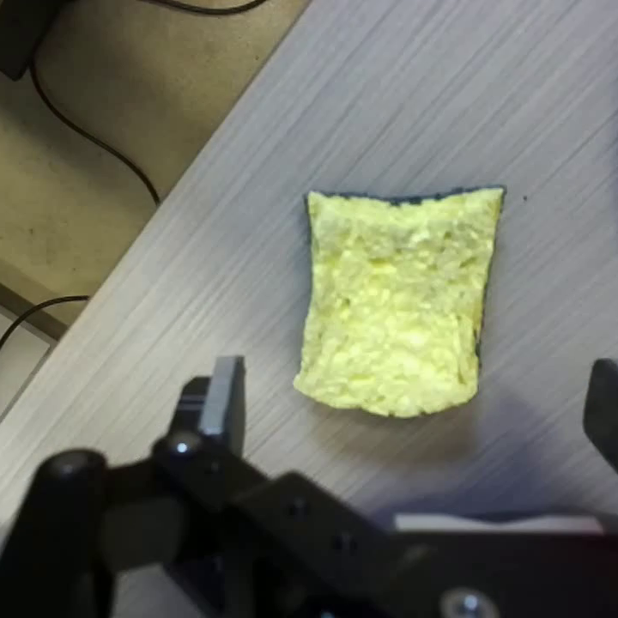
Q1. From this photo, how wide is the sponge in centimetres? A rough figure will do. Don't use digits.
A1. Five centimetres

